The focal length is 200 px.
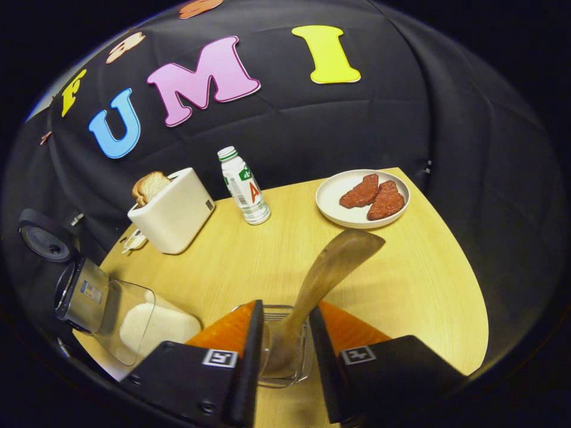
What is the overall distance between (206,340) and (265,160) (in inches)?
24.17

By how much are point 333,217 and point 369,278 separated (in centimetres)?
14.0

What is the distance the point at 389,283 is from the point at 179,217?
18.24 inches

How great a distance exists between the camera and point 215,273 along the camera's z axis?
34.1cm

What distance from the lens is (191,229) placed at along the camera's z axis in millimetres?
454

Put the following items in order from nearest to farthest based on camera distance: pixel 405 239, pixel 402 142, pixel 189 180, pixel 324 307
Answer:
pixel 324 307 → pixel 405 239 → pixel 189 180 → pixel 402 142

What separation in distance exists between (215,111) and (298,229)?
0.497m

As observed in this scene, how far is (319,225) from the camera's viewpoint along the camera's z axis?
1.225ft

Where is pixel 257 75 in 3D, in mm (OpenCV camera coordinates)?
(-83, -478, 435)

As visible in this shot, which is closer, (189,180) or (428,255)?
(428,255)

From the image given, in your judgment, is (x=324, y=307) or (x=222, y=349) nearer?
(x=222, y=349)

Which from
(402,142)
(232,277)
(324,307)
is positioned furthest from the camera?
(402,142)

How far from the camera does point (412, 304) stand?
0.604ft

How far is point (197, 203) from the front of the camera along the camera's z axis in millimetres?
491

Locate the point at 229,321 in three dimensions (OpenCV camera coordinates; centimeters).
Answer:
(-3.6, 7.9, 10.4)

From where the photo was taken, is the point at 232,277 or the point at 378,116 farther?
the point at 378,116

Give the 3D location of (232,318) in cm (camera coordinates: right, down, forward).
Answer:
(-3.5, 7.9, 10.8)

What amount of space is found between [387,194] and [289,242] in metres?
0.228

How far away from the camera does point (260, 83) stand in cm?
45.3

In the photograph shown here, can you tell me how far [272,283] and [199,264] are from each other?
0.187 m

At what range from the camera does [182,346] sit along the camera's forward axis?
5.9cm

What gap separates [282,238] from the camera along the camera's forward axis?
0.373m

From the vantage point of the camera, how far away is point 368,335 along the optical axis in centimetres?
7.8
